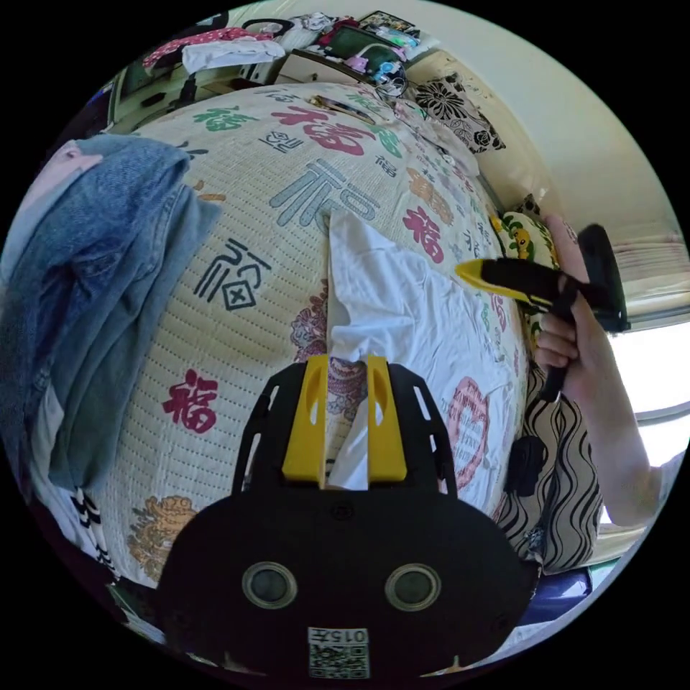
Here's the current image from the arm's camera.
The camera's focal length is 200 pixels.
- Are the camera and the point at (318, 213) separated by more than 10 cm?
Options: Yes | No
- Yes
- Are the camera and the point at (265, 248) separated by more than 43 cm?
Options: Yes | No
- No
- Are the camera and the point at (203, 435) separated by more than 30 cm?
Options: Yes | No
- No
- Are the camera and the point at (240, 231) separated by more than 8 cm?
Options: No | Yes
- Yes
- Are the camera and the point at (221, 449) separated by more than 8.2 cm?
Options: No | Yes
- Yes
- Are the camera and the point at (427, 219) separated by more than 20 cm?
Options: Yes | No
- Yes
